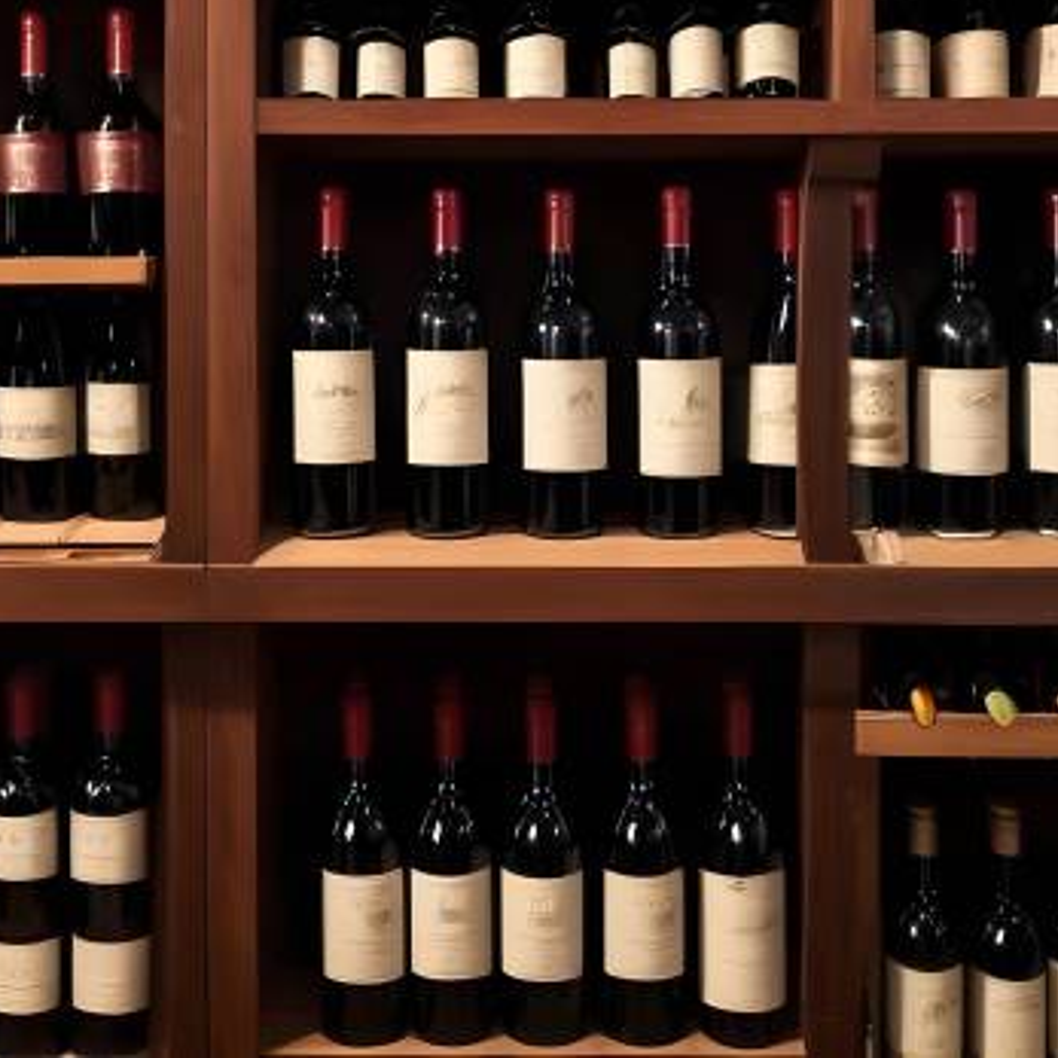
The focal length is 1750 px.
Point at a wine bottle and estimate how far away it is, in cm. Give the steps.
Location: (333, 388)
Edge pixels: (333, 187), (333, 535)
Span in the image = 535 - 187 = 348 px
Physical span ≈ 29.9 cm
Depth = focal length * physical span / span in the image = 1750 * 29.9 / 348 = 150.4 cm
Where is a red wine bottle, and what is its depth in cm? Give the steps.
Location: (449, 894)
Edge pixels: (446, 678), (452, 1044)
Span in the image = sqrt((452 - 446)^2 + (1044 - 678)^2) = 366 px
Physical span ≈ 30.6 cm
Depth = focal length * physical span / span in the image = 1750 * 30.6 / 366 = 146.3 cm
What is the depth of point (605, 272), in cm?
170.0
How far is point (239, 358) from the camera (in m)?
1.450
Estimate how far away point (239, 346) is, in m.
1.448
